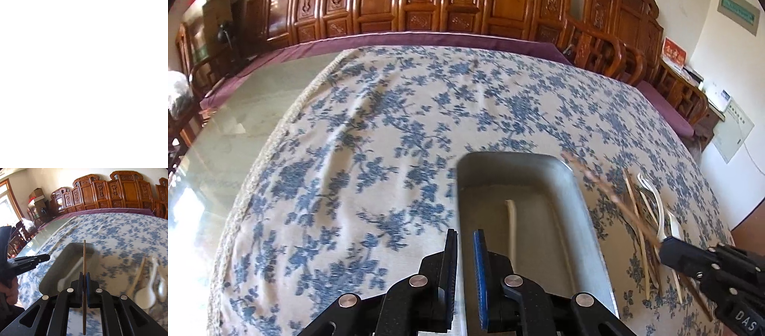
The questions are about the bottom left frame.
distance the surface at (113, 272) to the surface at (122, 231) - 23 centimetres
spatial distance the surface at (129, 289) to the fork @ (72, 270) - 19 centimetres
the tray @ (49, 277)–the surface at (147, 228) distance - 50 centimetres
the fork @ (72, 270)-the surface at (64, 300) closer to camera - The surface at (64, 300)
